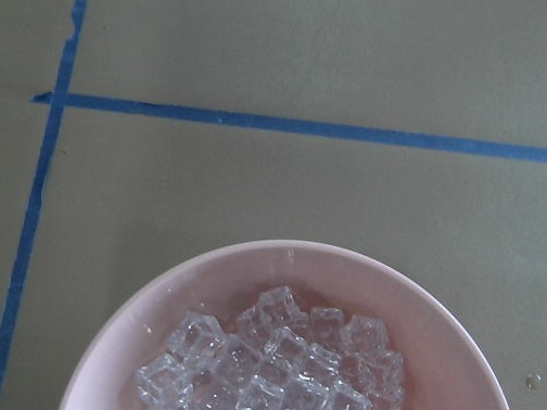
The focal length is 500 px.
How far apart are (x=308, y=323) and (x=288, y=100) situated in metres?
0.155

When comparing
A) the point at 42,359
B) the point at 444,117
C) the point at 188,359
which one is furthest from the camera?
the point at 444,117

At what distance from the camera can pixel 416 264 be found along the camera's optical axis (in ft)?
1.084

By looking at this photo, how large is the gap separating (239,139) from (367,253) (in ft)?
0.377

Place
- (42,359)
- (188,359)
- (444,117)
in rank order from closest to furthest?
(188,359)
(42,359)
(444,117)

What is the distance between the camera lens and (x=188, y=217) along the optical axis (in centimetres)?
33.2

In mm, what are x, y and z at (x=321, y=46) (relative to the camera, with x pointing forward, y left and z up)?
(359, -34, 112)

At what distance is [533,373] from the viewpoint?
1.048 ft

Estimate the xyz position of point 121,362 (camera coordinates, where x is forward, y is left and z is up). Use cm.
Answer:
(25.1, 7.8, -8.1)

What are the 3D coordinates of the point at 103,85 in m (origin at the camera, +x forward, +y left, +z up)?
(0.349, 0.119, 0.084)

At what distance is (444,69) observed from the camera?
358mm

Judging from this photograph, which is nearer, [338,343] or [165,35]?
[338,343]

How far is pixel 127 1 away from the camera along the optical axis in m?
0.363

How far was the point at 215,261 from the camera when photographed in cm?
23.4

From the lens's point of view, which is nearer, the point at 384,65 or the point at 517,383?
the point at 517,383

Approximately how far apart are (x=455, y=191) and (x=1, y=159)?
308mm

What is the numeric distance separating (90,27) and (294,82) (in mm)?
152

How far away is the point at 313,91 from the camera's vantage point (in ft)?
1.155

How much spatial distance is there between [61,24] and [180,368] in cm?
25.8

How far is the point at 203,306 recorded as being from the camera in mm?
281

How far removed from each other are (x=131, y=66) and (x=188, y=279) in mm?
184

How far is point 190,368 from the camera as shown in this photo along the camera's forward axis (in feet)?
0.902
